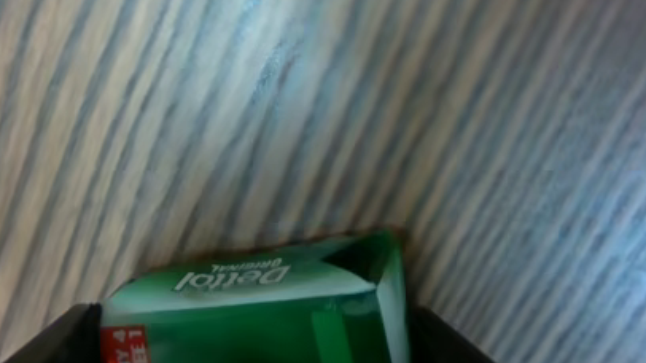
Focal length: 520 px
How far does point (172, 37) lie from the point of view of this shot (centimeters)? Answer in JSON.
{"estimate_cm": 9.4}
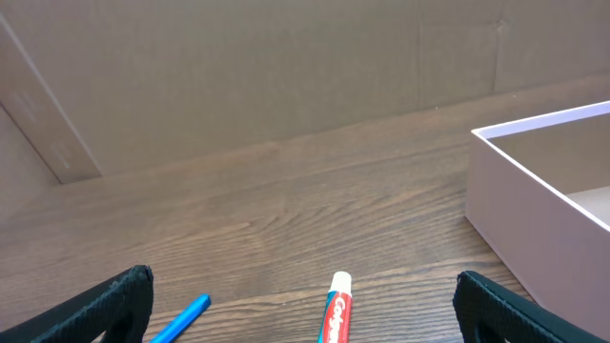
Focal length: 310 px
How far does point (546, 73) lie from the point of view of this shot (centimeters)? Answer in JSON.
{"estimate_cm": 58.0}
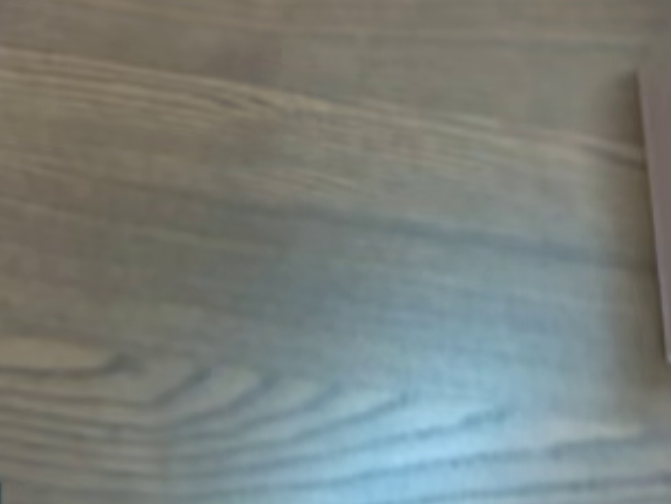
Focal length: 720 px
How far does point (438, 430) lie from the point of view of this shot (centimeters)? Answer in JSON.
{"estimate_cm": 32.7}
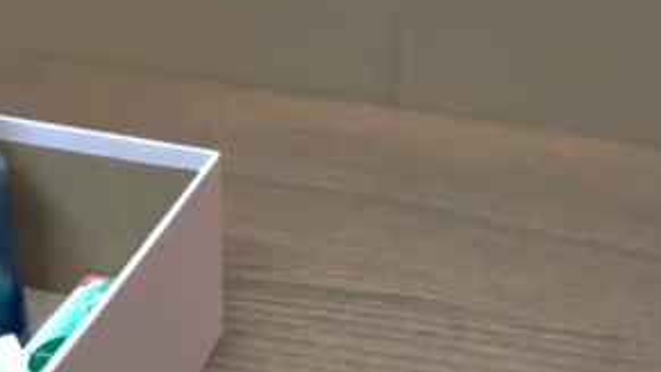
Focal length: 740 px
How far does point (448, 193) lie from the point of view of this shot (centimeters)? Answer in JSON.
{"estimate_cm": 51.6}
